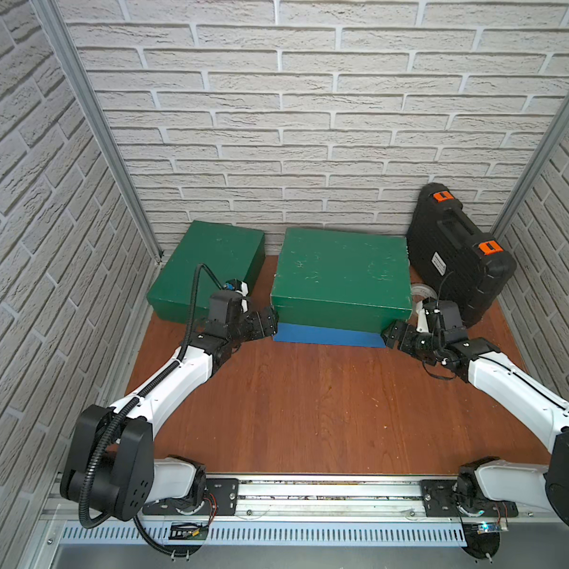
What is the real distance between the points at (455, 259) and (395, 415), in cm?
45.0
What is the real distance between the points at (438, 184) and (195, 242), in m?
0.782
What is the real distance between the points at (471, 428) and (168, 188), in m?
1.092
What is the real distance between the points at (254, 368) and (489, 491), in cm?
59.7
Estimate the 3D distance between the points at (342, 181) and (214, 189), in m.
0.402
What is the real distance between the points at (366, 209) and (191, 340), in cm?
74.8
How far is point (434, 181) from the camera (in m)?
1.052
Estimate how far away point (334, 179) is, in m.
1.052
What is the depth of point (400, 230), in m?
1.217
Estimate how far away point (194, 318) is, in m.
0.607
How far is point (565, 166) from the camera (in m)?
0.895
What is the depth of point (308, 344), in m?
1.004
